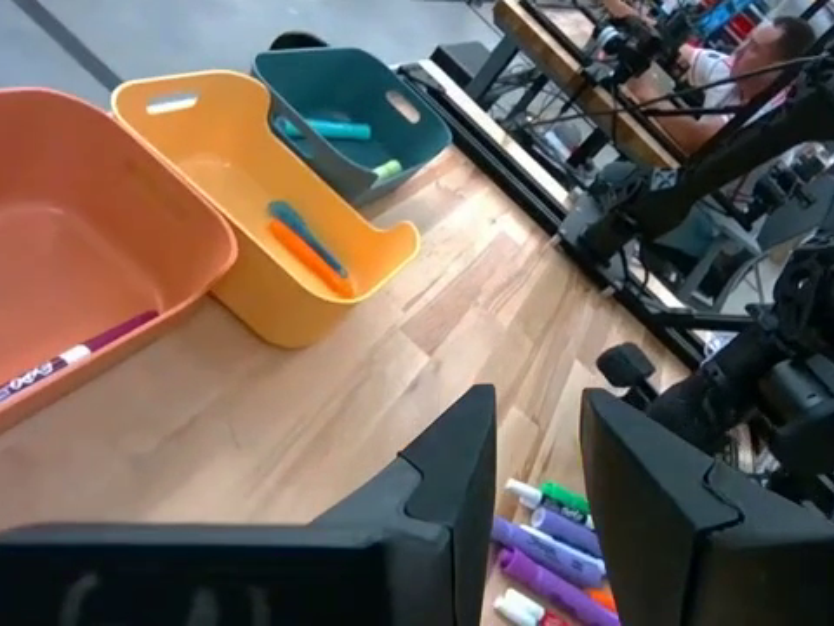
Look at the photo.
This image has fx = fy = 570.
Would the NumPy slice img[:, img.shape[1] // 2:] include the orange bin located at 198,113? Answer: no
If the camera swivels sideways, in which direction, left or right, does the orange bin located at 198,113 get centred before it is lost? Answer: left
